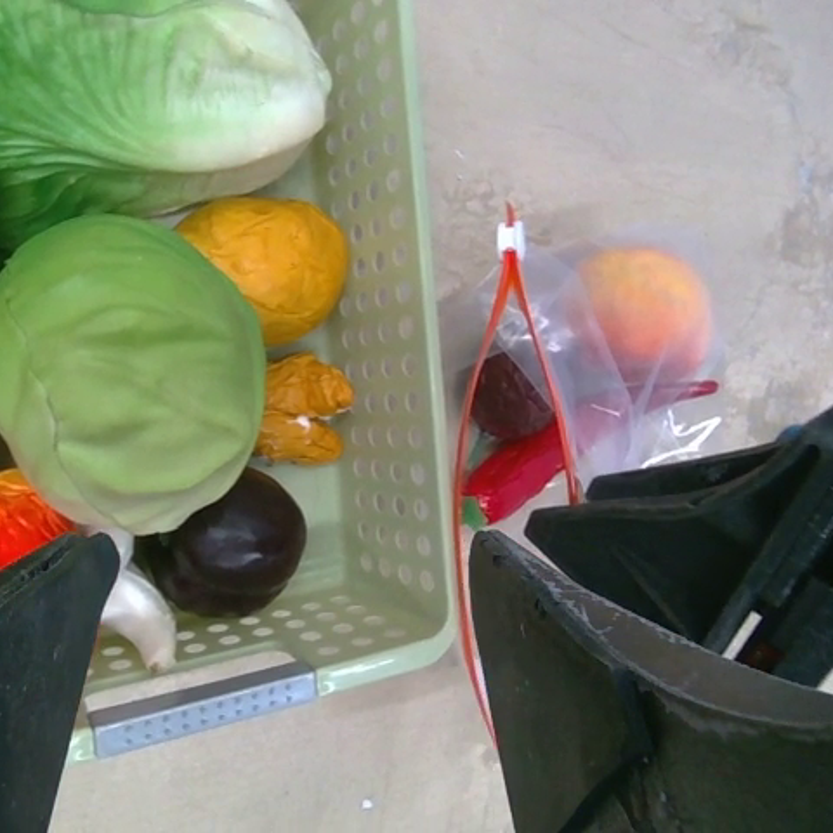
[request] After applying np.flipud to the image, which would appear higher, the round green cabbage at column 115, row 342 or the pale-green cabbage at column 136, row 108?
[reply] the round green cabbage
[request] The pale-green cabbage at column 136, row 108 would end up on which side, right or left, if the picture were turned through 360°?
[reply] left
